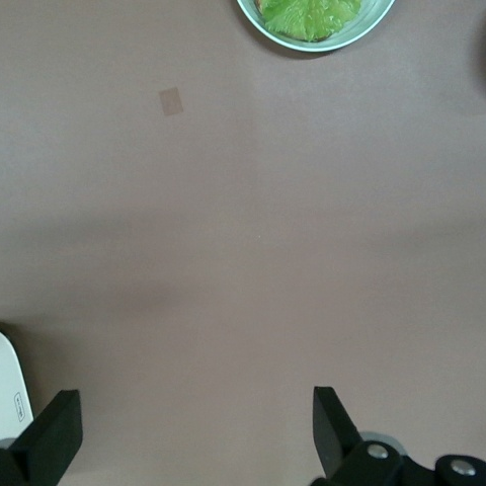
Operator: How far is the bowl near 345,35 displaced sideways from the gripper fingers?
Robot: Right 0.150 m.
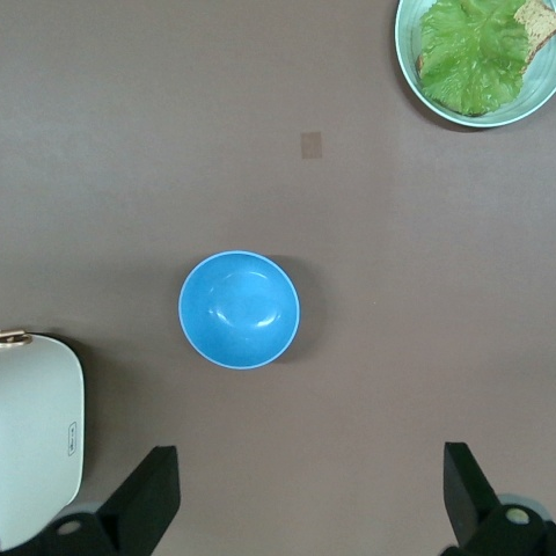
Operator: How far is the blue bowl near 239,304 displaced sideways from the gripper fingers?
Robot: Left 0.115 m.
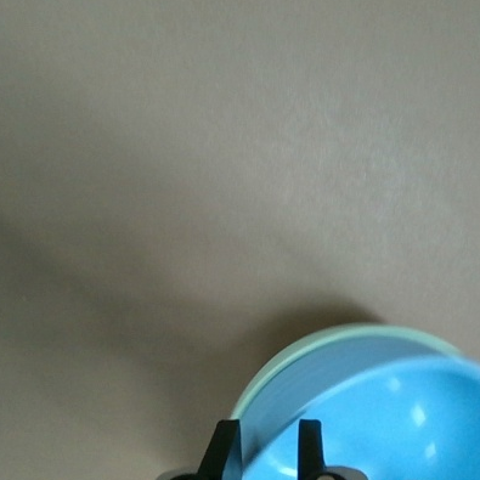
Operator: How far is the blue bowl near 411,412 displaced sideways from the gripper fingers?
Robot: Right 0.068 m.
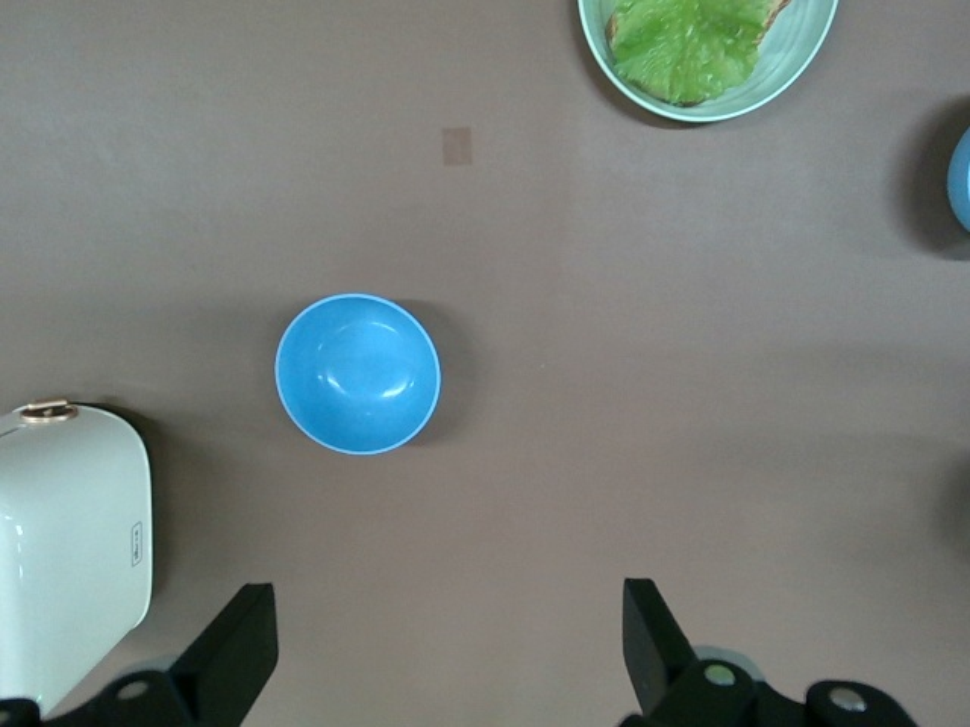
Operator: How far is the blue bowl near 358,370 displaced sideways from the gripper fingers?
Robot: Left 0.108 m.
